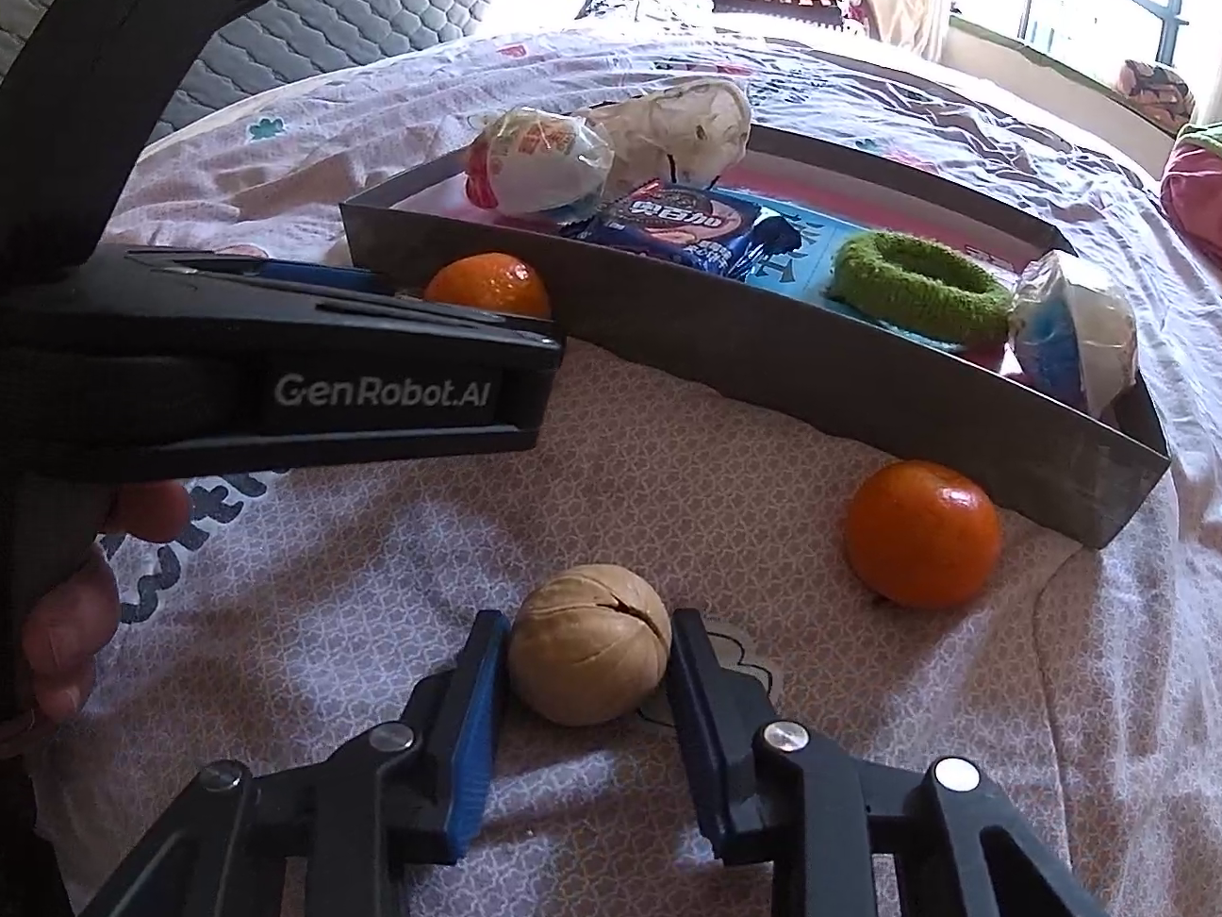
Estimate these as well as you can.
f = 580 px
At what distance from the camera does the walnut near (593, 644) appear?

approx. 9.9 centimeters

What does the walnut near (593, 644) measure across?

approx. 3.0 centimeters

